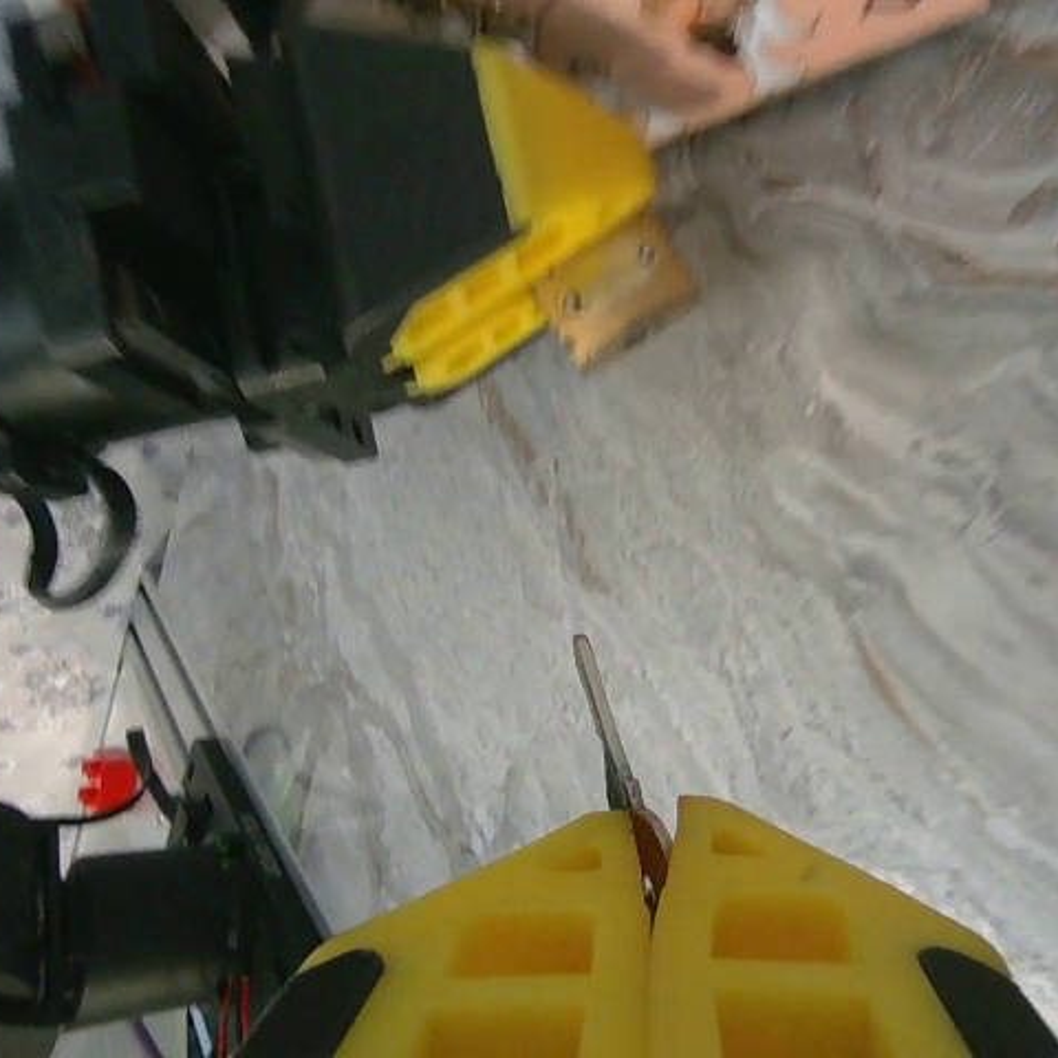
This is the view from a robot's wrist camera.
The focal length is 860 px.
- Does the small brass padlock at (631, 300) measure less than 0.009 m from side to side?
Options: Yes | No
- No
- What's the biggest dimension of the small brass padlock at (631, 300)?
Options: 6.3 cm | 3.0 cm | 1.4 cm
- 3.0 cm
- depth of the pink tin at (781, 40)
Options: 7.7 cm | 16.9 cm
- 16.9 cm
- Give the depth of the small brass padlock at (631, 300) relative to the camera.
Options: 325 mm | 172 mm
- 172 mm
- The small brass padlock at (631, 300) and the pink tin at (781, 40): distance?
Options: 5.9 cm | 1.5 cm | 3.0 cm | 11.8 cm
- 5.9 cm
